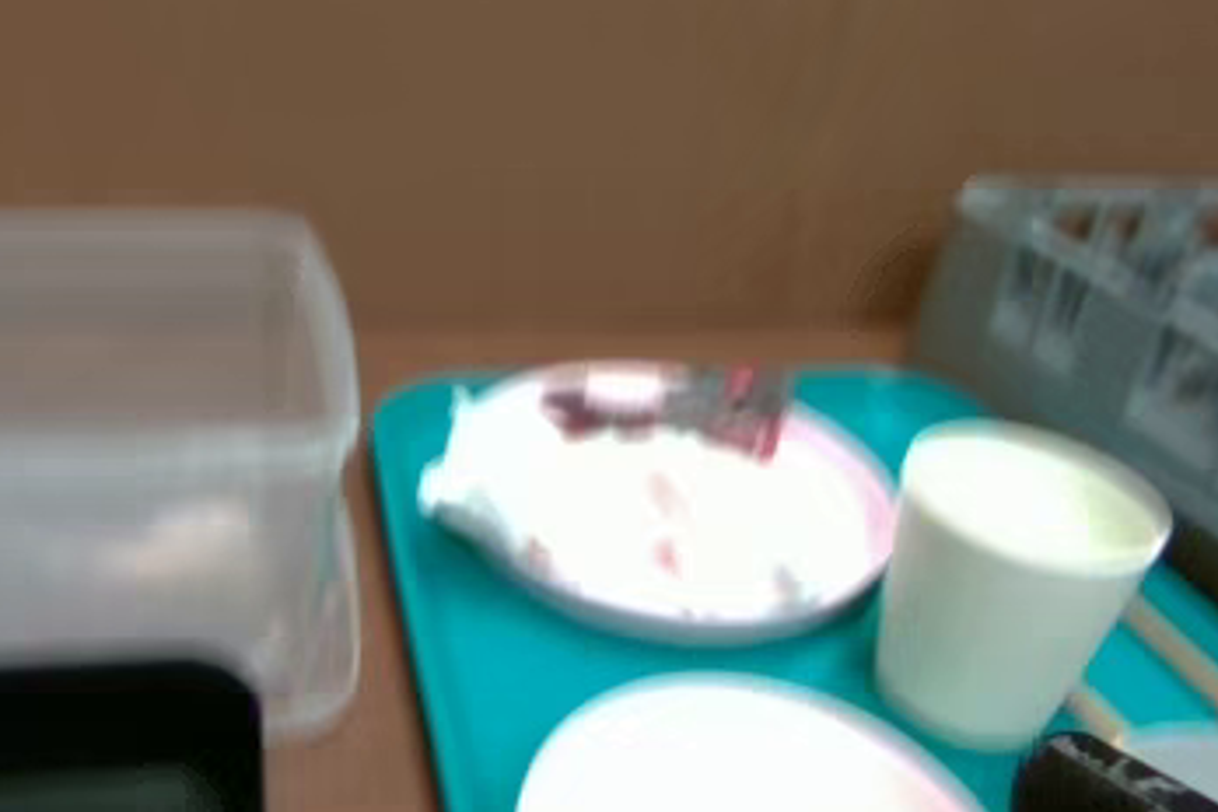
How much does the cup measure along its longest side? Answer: Around 109 millimetres.
